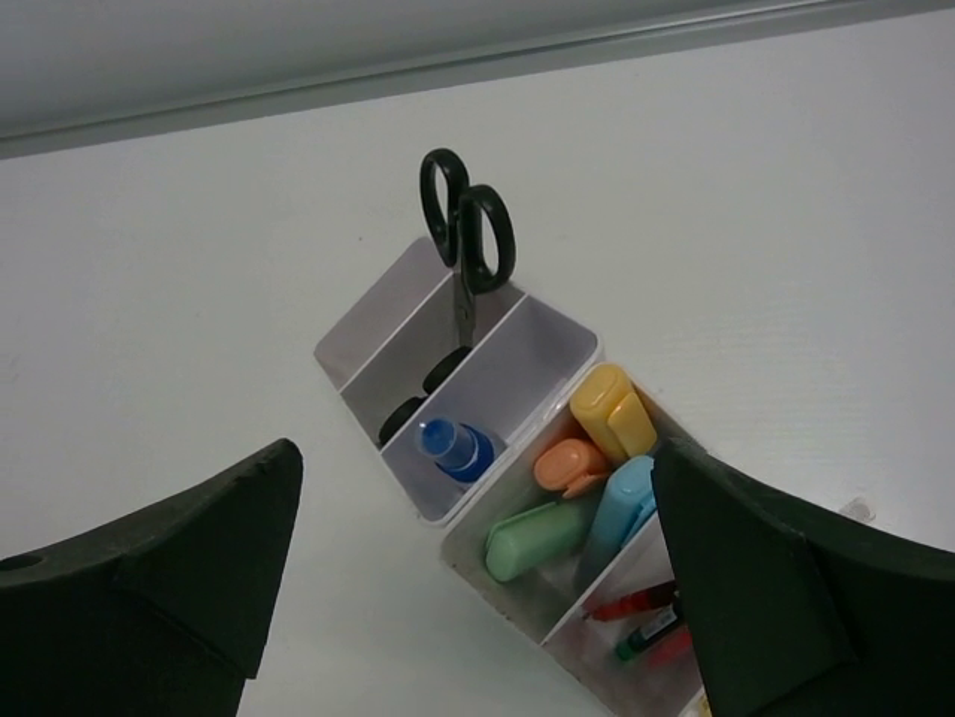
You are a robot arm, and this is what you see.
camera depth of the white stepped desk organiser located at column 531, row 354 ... 10.1 inches
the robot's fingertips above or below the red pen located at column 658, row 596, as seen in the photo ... above
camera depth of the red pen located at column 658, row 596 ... 10.4 inches
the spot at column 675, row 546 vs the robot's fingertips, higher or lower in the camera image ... lower
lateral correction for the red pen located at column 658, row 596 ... right by 3.2 inches
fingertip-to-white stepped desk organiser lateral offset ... right by 0.9 inches
